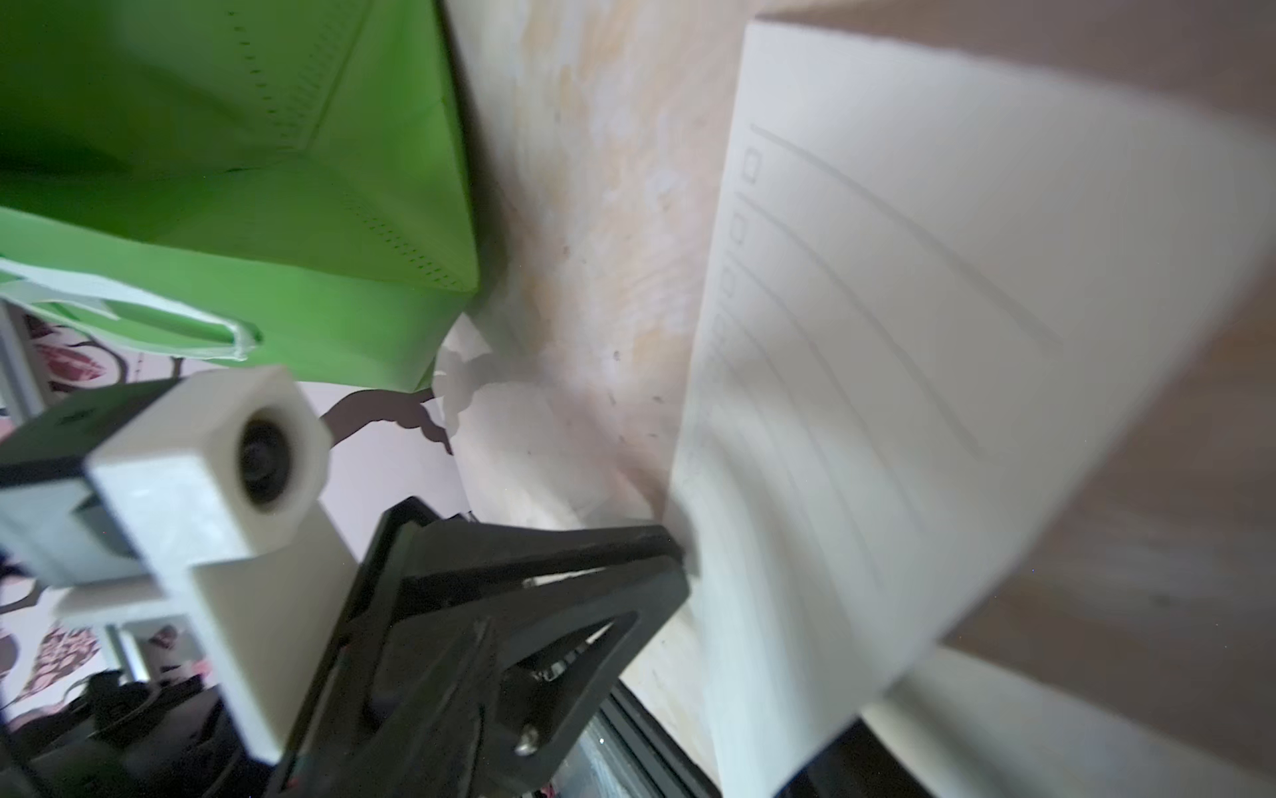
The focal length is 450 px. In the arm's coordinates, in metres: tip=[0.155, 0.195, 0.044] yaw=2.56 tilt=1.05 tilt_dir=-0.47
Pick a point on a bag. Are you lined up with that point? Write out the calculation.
Bag: pixel (236, 189)
Going straight down, the gripper lands at: (754, 564)
Offset right in the image ≈ -0.166 m
Offset up in the image ≈ 0.065 m
Image right, in the arm's axes = (cos(yaw), sin(yaw)) = (cos(2.56), sin(2.56)) = (-0.836, 0.549)
Image up, in the arm's axes = (-sin(yaw), cos(yaw)) = (-0.549, -0.836)
Move = offset right × image right + offset up × image up = -0.166 × (-0.836, 0.549) + 0.065 × (-0.549, -0.836) = (0.103, -0.145) m
New position = tip + move = (0.155, 0.195) + (0.103, -0.145) = (0.258, 0.050) m
Distance to move = √(0.103² + (-0.145)²) = 0.178 m
Lined up (within 0.02 m)? 0.178 ≥ 0.02, so no
